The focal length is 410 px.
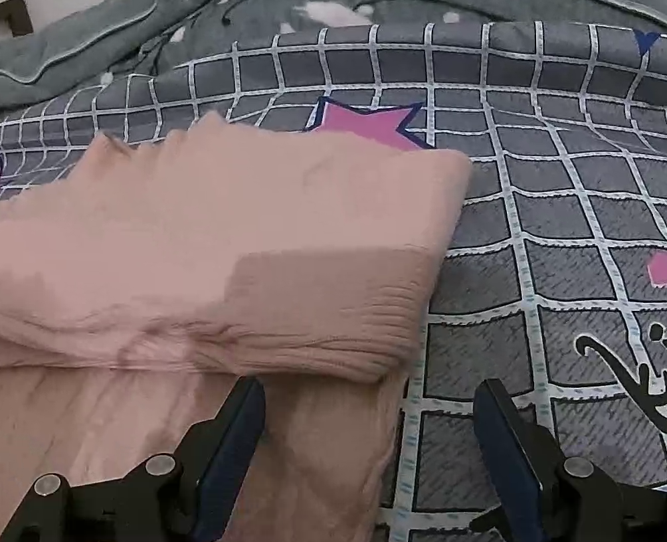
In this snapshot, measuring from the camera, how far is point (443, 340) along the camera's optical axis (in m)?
0.14

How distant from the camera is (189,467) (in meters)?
0.07

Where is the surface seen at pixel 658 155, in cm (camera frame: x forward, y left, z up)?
(19.4, -20.5, 7.7)

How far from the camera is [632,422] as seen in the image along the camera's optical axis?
93 millimetres

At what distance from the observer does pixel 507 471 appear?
7.5 centimetres

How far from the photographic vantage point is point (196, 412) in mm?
124

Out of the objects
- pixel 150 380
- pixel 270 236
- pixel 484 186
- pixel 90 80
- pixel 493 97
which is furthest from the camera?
pixel 90 80

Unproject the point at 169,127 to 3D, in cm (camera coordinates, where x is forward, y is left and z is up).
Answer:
(34.9, 15.7, 13.4)

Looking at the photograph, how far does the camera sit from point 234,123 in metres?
0.31

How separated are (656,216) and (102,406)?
0.27 meters

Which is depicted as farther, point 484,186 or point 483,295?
point 484,186

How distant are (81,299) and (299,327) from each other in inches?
4.10

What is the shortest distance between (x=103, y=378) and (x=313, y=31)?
300 mm

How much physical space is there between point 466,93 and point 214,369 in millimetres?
275

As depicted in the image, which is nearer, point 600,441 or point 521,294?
point 600,441

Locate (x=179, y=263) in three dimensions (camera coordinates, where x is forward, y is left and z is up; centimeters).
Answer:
(16.9, 6.7, 0.4)

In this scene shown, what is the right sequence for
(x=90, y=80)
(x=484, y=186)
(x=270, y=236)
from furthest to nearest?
1. (x=90, y=80)
2. (x=484, y=186)
3. (x=270, y=236)

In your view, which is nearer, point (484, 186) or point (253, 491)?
point (253, 491)

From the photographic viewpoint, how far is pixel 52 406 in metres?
0.13

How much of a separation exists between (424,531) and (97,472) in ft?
0.34

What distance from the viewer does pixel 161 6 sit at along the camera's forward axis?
1.159 ft

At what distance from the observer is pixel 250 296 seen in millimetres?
144

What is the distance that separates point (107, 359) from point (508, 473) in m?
0.14
